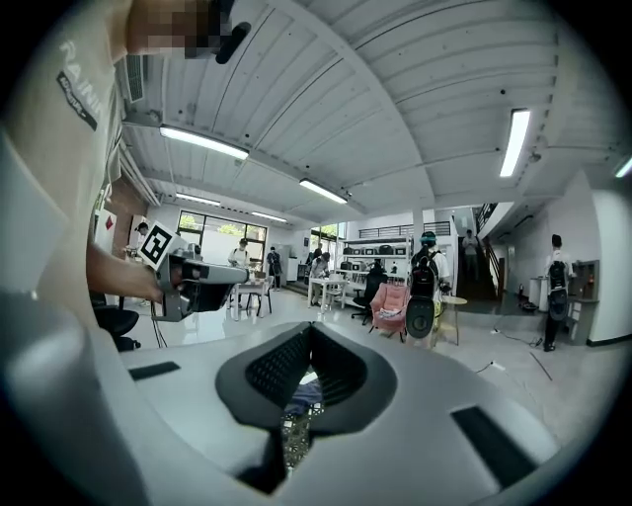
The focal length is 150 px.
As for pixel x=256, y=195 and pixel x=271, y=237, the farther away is pixel x=271, y=237.
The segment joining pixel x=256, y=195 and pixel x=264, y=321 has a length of 10.5 feet.
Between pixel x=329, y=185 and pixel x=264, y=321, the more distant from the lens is pixel x=329, y=185.
